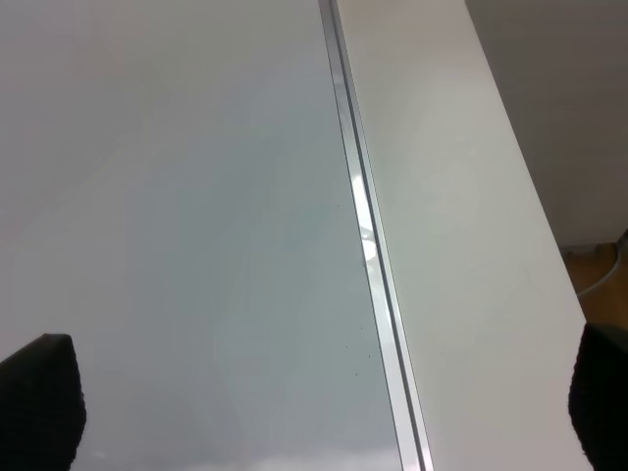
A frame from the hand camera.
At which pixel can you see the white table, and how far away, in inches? (462, 245), 17 in
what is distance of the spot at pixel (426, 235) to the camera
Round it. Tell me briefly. Depth: 17 in.
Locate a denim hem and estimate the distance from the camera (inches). I don't see a denim hem.
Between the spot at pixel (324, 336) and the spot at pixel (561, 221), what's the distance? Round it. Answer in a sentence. They're about 46 in apart.
